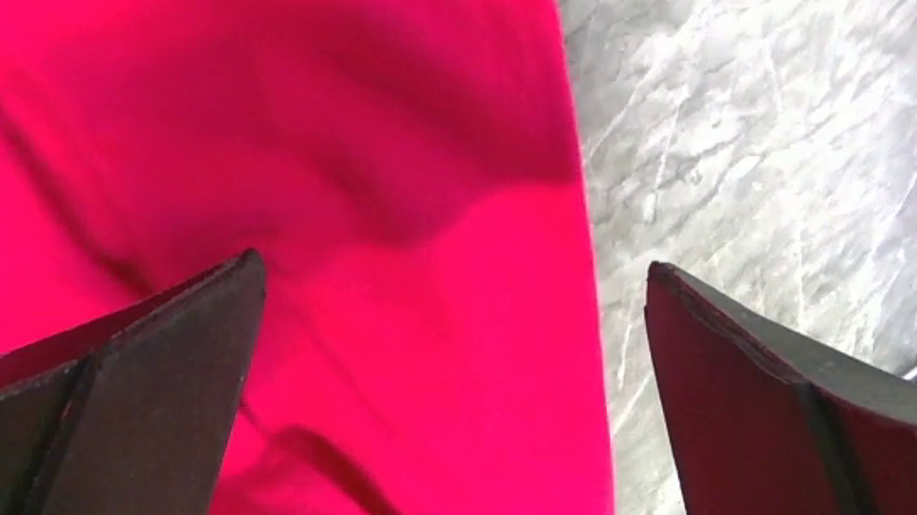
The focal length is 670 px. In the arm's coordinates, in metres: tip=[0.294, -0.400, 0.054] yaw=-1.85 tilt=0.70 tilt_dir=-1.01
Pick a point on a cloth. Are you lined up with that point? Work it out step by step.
Cloth: pixel (250, 16)
Spot straight below the gripper: (397, 220)
Gap right in the image ≈ -0.031 m
Gap up in the image ≈ 0.055 m
Image right, in the arm's axes = (cos(yaw), sin(yaw)) = (cos(-1.85), sin(-1.85)) = (-0.276, -0.961)
Image up, in the arm's axes = (-sin(yaw), cos(yaw)) = (0.961, -0.276)
Move = gap right · image right + gap up · image up = -0.031 · (-0.276, -0.961) + 0.055 · (0.961, -0.276) = (0.061, 0.015) m
New position = tip + move = (0.294, -0.400) + (0.061, 0.015) = (0.355, -0.385) m
Distance to move = √(0.061² + 0.015²) = 0.063 m
Lined up (within 0.02 m)? 0.063 ≥ 0.02, so no
